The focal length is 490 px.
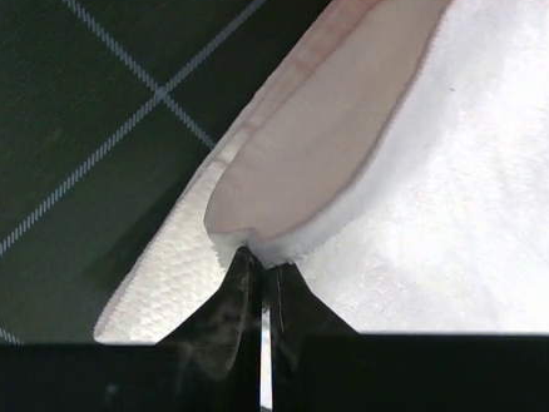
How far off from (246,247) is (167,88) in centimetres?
6.8

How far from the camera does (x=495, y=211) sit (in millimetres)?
197

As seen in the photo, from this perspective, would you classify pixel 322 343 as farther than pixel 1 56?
No

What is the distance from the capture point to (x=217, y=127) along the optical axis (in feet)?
0.607

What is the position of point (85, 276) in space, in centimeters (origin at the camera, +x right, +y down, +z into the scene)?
(-7.3, 2.7, 19.0)

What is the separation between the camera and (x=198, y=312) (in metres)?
0.096

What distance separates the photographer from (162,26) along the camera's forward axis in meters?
0.168

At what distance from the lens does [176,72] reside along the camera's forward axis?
174 mm

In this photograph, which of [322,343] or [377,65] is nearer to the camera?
[322,343]

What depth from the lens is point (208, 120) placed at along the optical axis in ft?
0.602

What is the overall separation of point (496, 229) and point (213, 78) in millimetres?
129

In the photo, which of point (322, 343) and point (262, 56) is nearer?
point (322, 343)

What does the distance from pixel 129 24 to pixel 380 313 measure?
0.462ft

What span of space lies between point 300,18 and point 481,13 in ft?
0.205

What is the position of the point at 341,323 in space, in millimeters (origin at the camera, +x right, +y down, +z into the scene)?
(12, 21, 90)

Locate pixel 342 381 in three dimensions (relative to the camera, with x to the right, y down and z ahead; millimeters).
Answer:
(5, 12, 32)

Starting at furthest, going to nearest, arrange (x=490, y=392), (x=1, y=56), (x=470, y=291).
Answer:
(x=470, y=291), (x=1, y=56), (x=490, y=392)

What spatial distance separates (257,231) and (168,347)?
120 mm

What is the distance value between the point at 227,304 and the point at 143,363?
6.7 centimetres

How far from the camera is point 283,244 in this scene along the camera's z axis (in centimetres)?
15.2

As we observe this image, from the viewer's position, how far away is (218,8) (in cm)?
17.1

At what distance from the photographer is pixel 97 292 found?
193mm

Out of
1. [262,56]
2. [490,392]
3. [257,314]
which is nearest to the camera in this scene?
[490,392]
